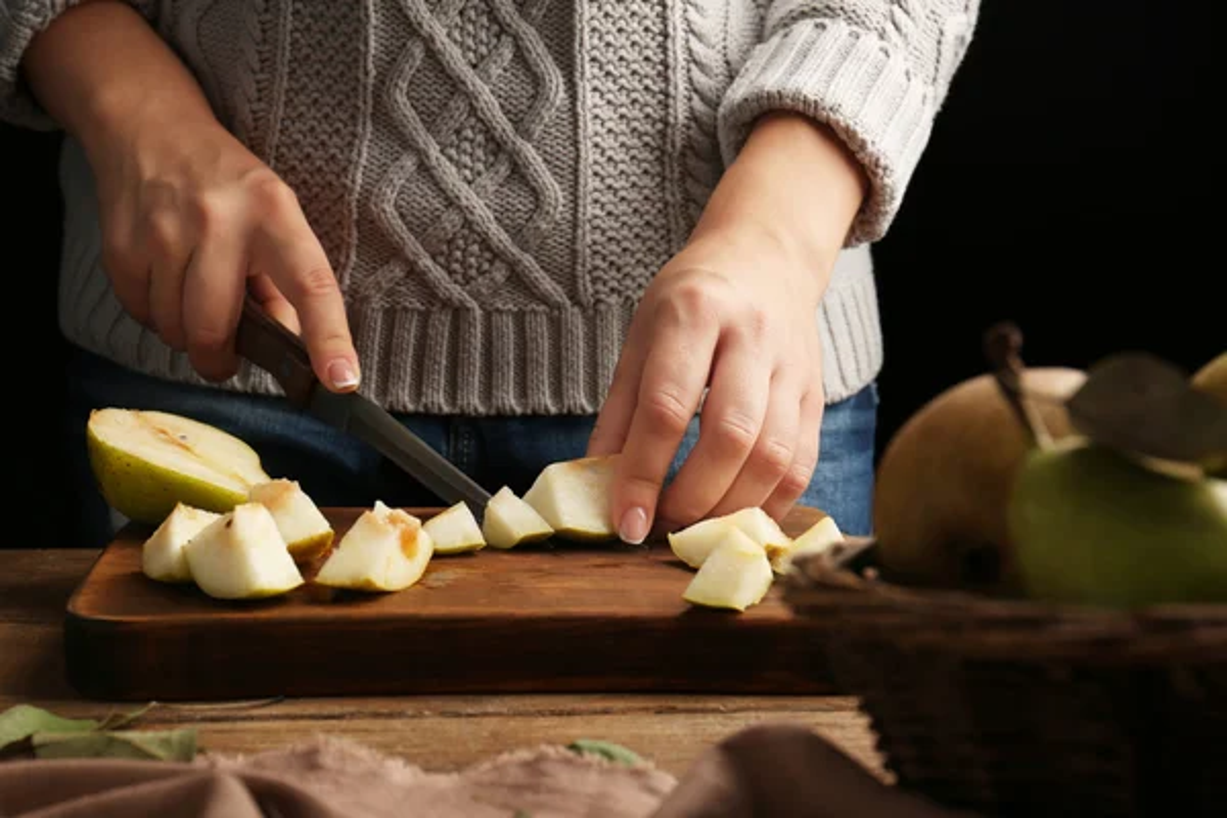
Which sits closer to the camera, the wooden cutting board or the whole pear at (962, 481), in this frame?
The whole pear.
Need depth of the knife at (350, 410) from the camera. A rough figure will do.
Approx. 110 centimetres.
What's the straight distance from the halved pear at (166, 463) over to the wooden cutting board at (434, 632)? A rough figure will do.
Approx. 19 centimetres.
